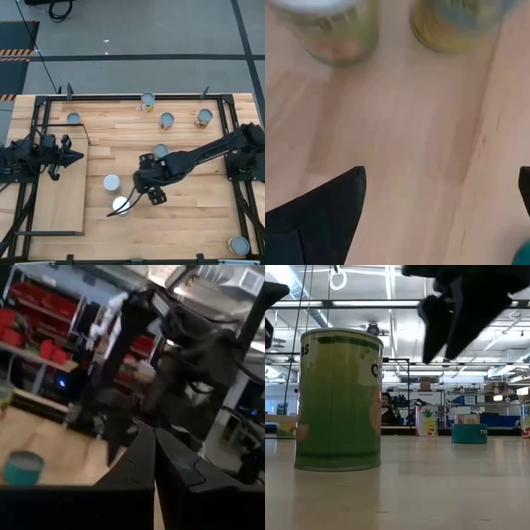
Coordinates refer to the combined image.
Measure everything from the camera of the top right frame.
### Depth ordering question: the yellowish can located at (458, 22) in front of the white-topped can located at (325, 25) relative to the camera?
no

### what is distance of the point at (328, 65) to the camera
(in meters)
0.209 m

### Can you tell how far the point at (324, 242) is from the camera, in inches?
2.8 in

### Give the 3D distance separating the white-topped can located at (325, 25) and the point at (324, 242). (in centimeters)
10.5 cm

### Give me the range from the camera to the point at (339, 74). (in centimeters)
21.0 cm

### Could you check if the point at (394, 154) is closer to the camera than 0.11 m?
no

